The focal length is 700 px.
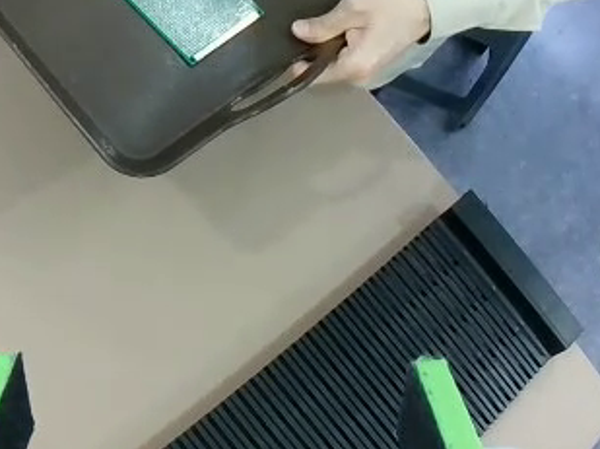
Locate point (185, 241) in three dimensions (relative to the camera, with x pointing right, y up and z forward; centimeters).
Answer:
(-10.2, -1.6, 61.9)

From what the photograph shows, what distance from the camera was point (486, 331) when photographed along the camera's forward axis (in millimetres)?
648

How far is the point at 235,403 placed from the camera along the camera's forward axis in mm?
569

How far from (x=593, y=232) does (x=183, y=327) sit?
1.53 metres

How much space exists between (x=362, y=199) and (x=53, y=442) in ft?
1.19

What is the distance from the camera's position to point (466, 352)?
0.64 m

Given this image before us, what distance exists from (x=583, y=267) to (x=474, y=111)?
0.52 metres

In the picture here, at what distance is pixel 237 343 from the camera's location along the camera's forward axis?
60.5 centimetres

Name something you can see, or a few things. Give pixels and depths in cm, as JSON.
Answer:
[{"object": "black rack", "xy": [350, 442], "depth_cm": 58.5}]

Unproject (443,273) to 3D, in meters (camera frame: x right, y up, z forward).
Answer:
(0.137, -0.046, 0.652)

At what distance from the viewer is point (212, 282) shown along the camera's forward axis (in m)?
0.61

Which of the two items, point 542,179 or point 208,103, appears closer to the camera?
point 208,103

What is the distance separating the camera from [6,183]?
23.20 inches

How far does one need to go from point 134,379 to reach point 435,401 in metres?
0.49

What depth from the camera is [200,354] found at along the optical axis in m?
0.59

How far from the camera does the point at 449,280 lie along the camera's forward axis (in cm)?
65.1

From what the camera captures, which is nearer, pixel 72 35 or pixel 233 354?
pixel 72 35

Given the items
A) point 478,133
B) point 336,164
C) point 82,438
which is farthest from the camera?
point 478,133
